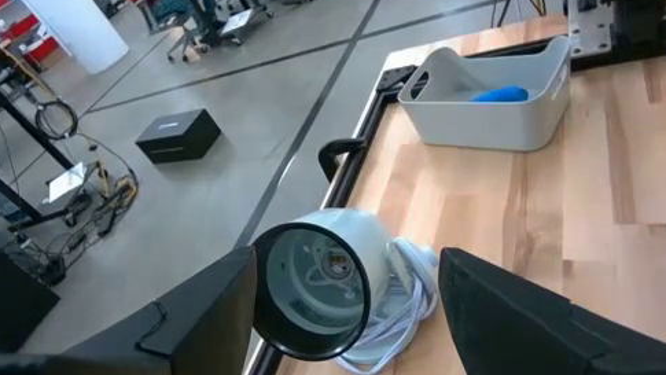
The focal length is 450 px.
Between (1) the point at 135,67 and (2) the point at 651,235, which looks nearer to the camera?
(2) the point at 651,235

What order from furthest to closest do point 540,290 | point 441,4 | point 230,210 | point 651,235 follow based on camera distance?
point 441,4 > point 230,210 > point 651,235 > point 540,290

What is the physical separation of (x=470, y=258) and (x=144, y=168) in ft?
10.72

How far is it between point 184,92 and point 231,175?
5.279 feet

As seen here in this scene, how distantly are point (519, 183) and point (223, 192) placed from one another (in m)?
2.06

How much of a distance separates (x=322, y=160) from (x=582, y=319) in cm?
64.2

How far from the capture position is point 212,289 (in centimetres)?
7.9

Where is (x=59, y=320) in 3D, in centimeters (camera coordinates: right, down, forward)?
(-142.0, 69.2, 221.2)

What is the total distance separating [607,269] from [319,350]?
275 millimetres

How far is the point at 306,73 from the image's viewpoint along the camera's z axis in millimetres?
3049

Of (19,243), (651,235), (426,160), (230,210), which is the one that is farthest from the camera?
(19,243)

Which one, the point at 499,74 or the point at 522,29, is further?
the point at 522,29

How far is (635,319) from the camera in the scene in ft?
1.25

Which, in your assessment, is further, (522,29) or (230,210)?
(230,210)

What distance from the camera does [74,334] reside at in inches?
81.99

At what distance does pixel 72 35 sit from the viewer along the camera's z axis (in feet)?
14.48

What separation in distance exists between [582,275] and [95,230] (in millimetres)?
2898

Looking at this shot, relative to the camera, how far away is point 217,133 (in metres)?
2.91

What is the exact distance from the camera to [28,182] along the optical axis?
3460 mm

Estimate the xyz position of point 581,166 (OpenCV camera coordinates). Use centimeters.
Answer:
(27.8, -2.3, 51.3)

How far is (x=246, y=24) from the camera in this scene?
3979 millimetres

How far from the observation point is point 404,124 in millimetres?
718

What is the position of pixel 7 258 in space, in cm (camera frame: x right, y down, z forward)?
(-163.7, 35.9, 212.2)
